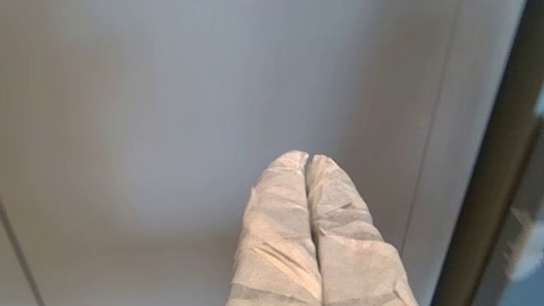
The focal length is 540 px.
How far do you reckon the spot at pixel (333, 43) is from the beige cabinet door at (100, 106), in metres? 0.217
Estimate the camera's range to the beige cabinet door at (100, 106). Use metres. 0.481
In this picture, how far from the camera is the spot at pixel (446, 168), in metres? 0.635
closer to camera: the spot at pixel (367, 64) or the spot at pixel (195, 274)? spot at pixel (367, 64)
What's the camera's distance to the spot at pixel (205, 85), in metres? 0.494
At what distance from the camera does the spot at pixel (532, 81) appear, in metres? 0.577
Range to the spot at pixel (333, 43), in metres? 0.502
